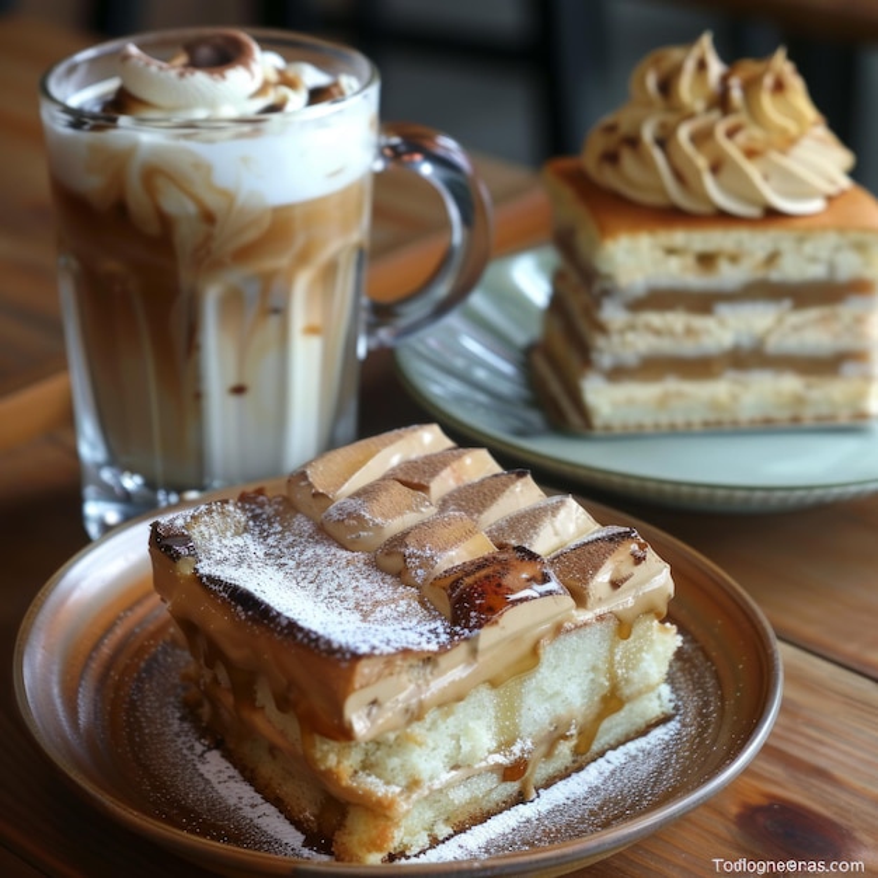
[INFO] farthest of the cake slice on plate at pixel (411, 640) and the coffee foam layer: The coffee foam layer
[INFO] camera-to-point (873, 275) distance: 25.3 inches
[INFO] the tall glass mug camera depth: 20.9 inches
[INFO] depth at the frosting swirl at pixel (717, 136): 25.1 inches
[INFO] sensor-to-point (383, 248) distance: 28.8 inches
